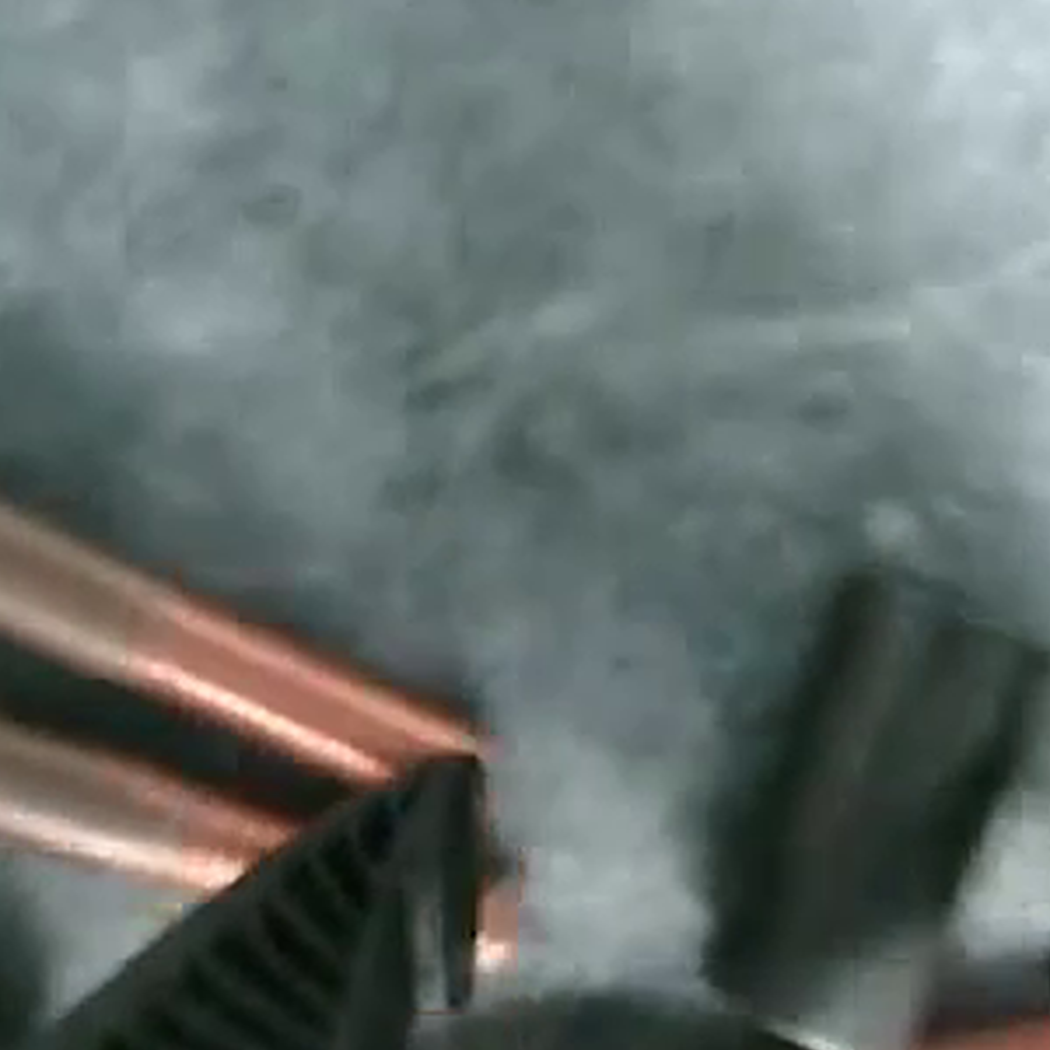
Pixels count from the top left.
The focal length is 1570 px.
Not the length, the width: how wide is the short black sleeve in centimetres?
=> 1.7 centimeters
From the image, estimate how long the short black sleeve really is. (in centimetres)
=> 3.3 centimeters
